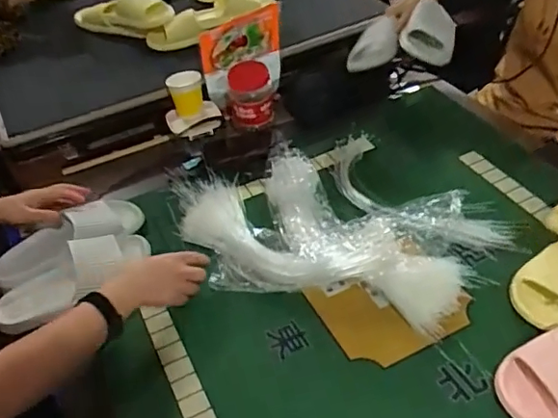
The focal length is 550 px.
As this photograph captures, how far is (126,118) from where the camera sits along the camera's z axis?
1102 mm

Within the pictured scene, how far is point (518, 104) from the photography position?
1207 millimetres

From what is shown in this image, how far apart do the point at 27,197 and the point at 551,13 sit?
1.050m

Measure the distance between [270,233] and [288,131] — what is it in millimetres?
305

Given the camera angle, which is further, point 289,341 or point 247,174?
point 247,174

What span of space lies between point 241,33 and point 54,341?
0.646 metres

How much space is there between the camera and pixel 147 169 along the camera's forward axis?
1128 millimetres

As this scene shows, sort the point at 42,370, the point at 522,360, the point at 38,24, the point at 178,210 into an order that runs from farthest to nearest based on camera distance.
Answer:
the point at 38,24 > the point at 178,210 > the point at 522,360 > the point at 42,370

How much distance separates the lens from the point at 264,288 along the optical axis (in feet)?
2.827

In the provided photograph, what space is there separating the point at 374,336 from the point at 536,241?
31.0 cm

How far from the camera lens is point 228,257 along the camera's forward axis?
888 mm

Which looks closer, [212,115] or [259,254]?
[259,254]

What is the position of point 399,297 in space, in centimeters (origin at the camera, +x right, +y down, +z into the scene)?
(17.7, 13.0, 82.8)

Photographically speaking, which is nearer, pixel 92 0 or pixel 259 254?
pixel 259 254

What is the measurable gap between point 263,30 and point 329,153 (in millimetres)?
273

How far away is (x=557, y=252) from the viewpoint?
840mm

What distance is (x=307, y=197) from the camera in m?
0.956

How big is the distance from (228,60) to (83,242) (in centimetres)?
45.8

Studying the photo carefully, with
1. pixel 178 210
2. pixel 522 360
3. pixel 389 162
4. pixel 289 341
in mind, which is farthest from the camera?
pixel 389 162

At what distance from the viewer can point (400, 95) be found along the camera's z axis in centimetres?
123.8

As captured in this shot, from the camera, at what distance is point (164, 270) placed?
0.791 meters

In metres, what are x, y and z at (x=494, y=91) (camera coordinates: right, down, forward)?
(0.462, -0.252, 1.220)

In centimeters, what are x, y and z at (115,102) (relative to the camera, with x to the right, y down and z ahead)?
(-33.0, -21.5, 109.6)
